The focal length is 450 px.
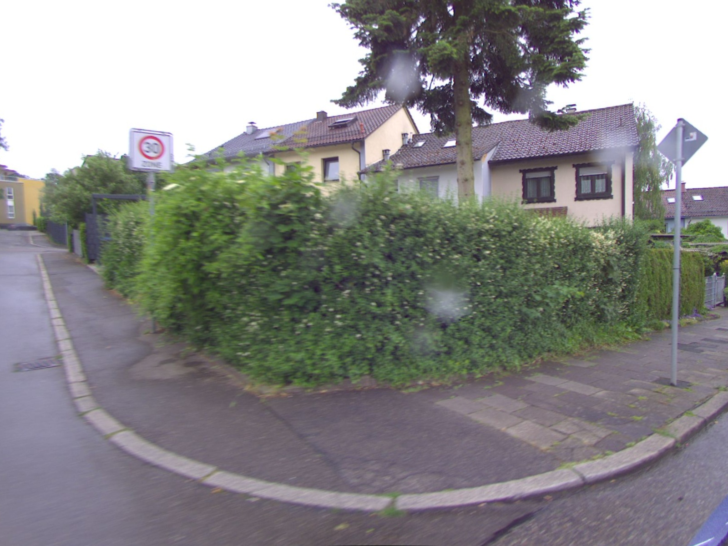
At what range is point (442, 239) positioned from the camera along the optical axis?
604 cm

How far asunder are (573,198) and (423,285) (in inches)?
671

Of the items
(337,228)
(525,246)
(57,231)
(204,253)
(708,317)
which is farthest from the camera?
(57,231)

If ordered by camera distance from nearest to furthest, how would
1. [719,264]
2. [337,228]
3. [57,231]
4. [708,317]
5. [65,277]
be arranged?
[337,228] → [708,317] → [65,277] → [719,264] → [57,231]

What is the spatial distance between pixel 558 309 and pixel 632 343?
6.08 ft

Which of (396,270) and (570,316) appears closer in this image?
(396,270)

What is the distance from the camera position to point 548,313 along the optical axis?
6.84 m

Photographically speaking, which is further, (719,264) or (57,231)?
(57,231)

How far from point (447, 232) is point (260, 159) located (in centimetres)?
269

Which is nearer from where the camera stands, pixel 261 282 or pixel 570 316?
pixel 261 282

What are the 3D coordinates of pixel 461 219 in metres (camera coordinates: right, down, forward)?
(1.23, -0.66, 5.64)

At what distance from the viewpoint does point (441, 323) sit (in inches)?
238

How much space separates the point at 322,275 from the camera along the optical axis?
5.15m

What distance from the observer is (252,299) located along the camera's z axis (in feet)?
17.2

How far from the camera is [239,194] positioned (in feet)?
18.1

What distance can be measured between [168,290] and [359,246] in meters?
2.47

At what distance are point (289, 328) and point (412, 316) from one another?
145 cm

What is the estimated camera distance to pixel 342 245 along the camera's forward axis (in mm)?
5045

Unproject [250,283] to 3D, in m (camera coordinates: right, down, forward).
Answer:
(-1.33, 0.12, 5.35)

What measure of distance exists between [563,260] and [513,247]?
141 cm

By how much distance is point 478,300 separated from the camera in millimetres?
5810

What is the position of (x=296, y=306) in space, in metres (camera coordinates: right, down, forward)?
(-0.76, 0.37, 5.18)

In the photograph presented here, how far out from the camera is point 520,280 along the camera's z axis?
6258mm
